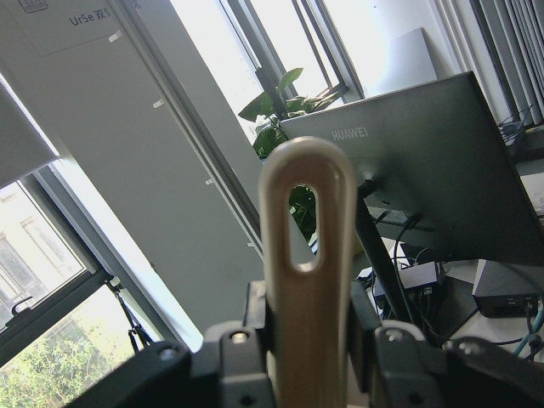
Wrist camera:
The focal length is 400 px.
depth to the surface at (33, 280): 173.5cm
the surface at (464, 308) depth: 77.7cm
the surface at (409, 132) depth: 59.0cm
